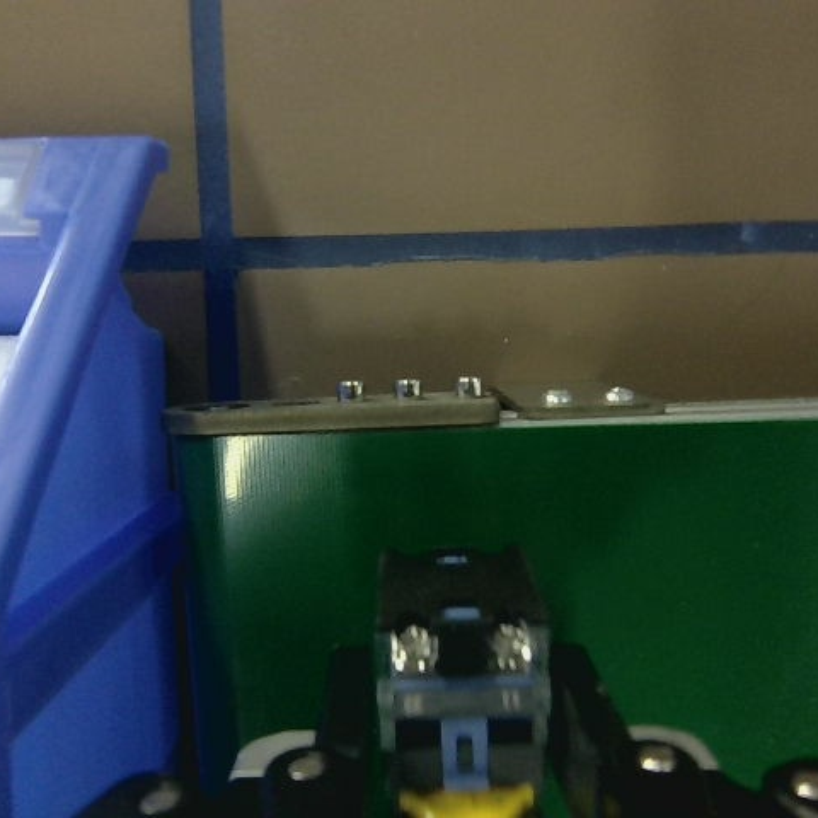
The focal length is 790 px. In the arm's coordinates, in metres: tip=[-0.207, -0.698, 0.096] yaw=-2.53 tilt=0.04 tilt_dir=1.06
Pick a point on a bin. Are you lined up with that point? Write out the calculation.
Bin: pixel (40, 639)
Where the gripper would land: (455, 694)
Offset right in the picture: about -0.077 m
Offset up in the picture: about 0.019 m
Picture right, in the arm's axes = (cos(yaw), sin(yaw)) = (cos(-2.53), sin(-2.53)) = (-0.819, -0.574)
Picture up, in the arm's axes = (-sin(yaw), cos(yaw)) = (0.574, -0.819)
Move = offset right * picture right + offset up * picture up = -0.077 * (-0.819, -0.574) + 0.019 * (0.574, -0.819) = (0.074, 0.029) m
Goal = tip + move = (-0.207, -0.698) + (0.074, 0.029) = (-0.133, -0.669) m
Length of the move = sqrt(0.074^2 + 0.029^2) = 0.079 m
Lined up (within 0.02 m)? 0.079 >= 0.02, so no
